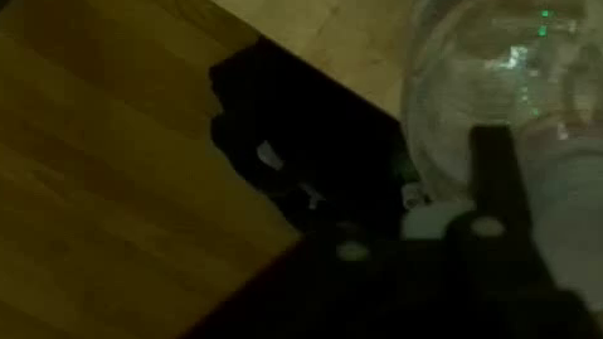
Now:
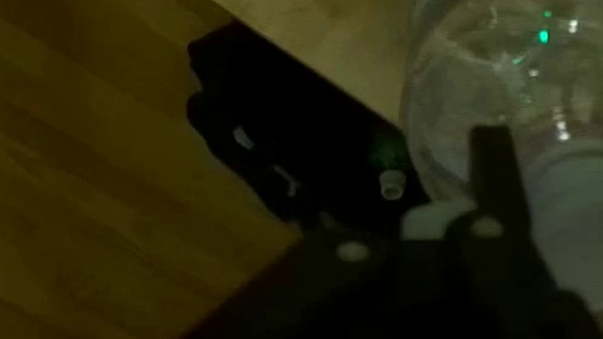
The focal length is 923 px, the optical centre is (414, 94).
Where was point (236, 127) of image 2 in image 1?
[259, 146]
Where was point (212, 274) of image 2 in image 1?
[234, 286]
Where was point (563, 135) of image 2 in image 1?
moved
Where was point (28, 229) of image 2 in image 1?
[57, 250]
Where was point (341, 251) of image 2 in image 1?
on the gripper
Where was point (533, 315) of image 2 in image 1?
on the gripper
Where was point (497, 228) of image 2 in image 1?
on the gripper
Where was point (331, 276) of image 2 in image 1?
on the gripper
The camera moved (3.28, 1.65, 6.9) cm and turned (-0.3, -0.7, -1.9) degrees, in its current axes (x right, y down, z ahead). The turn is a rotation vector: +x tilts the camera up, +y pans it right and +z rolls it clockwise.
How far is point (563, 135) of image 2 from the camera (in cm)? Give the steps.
Same point in image 1: it moved, so can't triangulate
Depth by eye ≈ 17.5 cm
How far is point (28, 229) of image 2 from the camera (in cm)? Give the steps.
Same point in image 1: (57, 250)
Lens distortion: small
Corrected for the turn = (57, 250) rotated by (0.3, 0.7, 1.9) degrees = (65, 233)
Shift in x = 65 - 28 = 37 px
Pixels from centre = 65 - 414 = -349 px
Depth = (focal length × move right - pixels from centre × move ahead) / shift = (923 × 3.28 - (-349) × 6.9) / 37 = (3027.44 - (-2408.1)) / 37 = 5435.54 / 37 = 146.9 cm
